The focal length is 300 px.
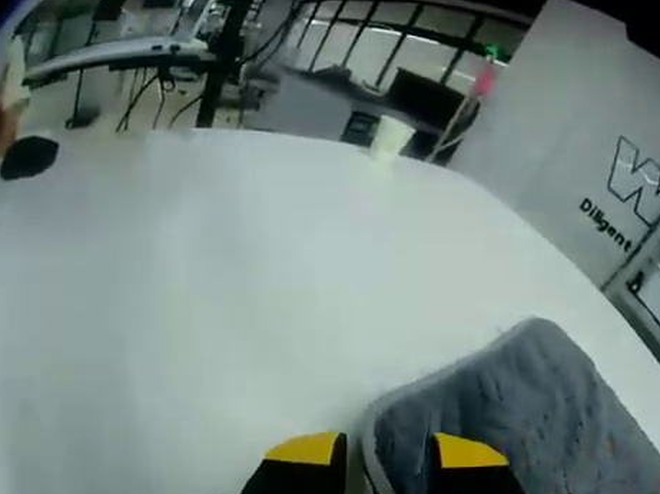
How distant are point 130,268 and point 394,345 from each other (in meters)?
0.188

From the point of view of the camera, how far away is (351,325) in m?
0.196

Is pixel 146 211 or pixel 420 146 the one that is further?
pixel 420 146

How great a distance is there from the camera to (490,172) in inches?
86.44

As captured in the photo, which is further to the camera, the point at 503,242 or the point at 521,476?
the point at 503,242

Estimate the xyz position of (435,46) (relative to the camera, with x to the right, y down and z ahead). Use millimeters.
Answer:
(1176, -2619, 3058)

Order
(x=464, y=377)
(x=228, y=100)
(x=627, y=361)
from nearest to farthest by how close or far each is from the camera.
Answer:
(x=464, y=377), (x=627, y=361), (x=228, y=100)

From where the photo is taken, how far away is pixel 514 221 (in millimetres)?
662

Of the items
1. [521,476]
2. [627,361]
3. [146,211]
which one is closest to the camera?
[521,476]

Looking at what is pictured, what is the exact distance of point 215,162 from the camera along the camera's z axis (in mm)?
336

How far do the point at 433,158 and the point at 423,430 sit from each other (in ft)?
8.576

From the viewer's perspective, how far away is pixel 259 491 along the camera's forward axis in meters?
0.059

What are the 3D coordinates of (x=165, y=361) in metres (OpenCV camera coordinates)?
(-0.088, 0.054, 0.132)

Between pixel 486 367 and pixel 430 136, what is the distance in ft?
8.248

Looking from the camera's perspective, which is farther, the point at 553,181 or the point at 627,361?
the point at 553,181

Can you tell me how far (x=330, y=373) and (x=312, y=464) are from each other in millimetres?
90

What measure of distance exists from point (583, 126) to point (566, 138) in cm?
18.8

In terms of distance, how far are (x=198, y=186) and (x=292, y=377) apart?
0.215m

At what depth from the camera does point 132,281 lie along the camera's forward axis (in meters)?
0.164

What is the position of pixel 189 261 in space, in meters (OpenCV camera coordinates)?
(-0.099, 0.007, 0.196)

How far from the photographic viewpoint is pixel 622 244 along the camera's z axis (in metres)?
1.455

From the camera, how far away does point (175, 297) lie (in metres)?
0.168

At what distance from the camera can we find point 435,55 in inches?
121.32
